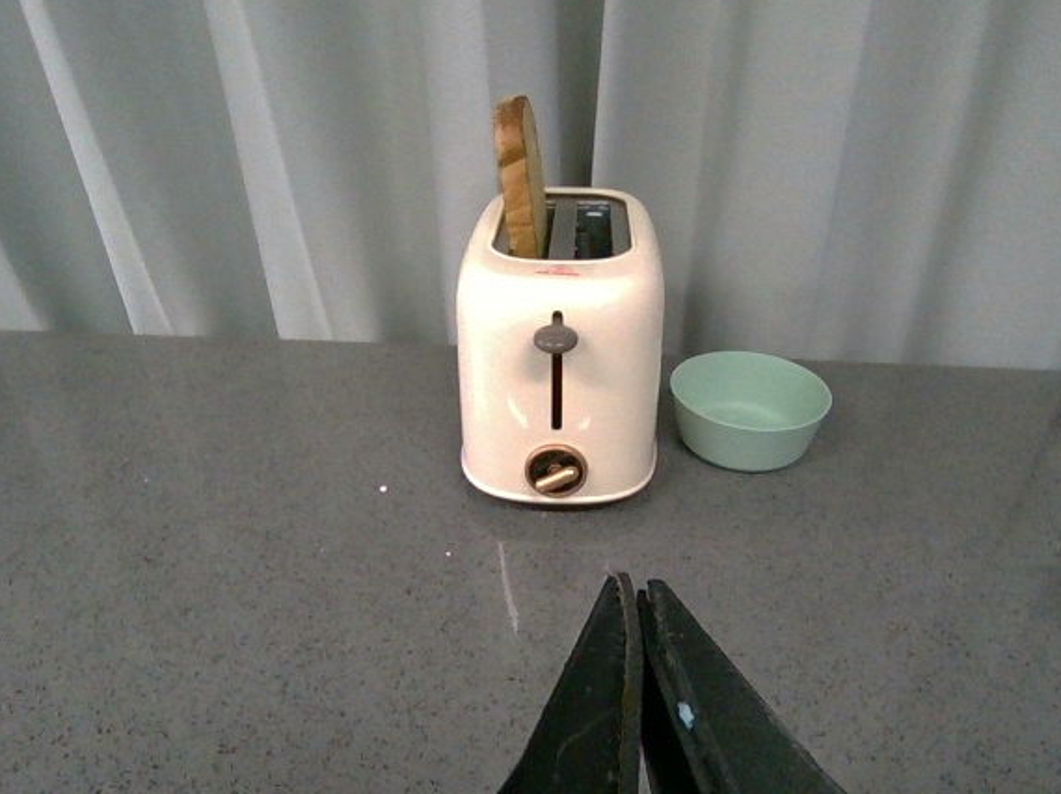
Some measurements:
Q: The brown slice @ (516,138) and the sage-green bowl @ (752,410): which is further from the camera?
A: The sage-green bowl
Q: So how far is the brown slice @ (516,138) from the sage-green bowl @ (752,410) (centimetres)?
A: About 29.4 cm
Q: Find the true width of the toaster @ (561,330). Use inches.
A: About 4.8 in
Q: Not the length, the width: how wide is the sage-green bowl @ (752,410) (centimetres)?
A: About 11.3 cm
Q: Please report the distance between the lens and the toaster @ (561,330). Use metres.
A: About 0.407 m
